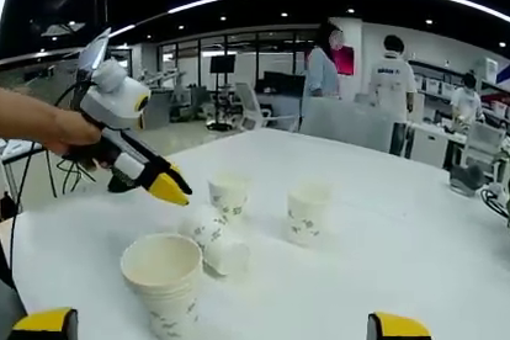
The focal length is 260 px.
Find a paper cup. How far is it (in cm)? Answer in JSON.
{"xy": [226, 251], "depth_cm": 32.2}
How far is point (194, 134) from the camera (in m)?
4.503
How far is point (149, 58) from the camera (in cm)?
558.6
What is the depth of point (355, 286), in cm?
30.8
